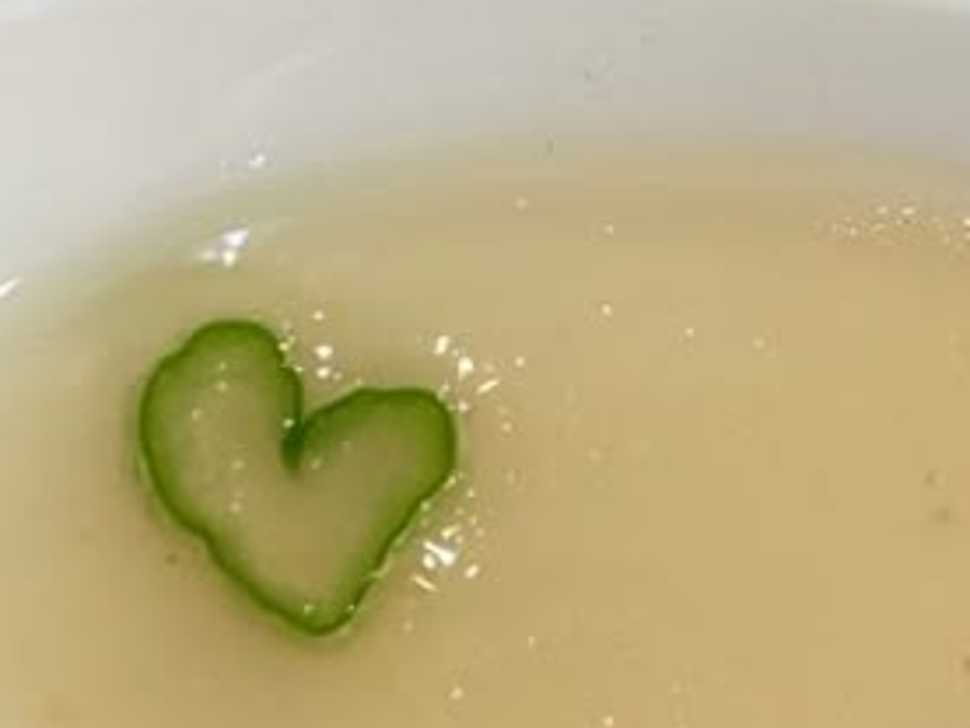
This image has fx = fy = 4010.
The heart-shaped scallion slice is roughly 1.0 centimeters across.
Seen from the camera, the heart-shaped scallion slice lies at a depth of 13.5 centimeters.
